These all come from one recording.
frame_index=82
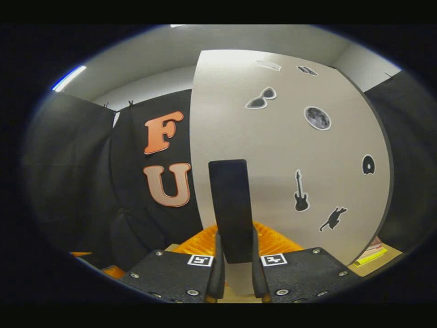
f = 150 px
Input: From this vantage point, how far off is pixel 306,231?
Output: about 5.6 inches
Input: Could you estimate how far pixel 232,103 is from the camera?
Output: about 6.7 inches
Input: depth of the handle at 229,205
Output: about 4.6 inches
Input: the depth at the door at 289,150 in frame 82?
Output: about 6.1 inches
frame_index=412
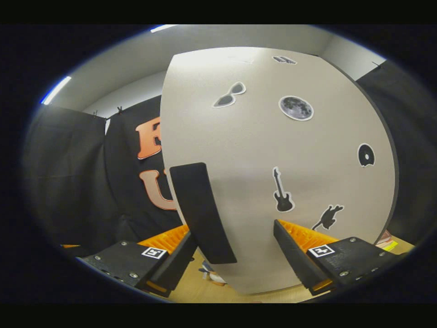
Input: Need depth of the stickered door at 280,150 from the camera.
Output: about 5.6 inches
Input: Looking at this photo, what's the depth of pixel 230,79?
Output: about 6.2 inches
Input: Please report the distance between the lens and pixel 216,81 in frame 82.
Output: about 7.1 inches
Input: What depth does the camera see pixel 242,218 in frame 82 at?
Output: about 4.5 inches
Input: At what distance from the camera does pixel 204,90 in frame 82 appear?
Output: about 7.0 inches
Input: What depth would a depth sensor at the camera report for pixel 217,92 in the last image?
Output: about 6.2 inches
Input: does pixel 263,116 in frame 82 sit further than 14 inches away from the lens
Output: no
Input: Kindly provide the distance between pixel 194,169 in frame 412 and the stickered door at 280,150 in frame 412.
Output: about 3.7 inches
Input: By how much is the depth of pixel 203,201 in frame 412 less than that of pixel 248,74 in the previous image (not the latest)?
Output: 2.6 inches
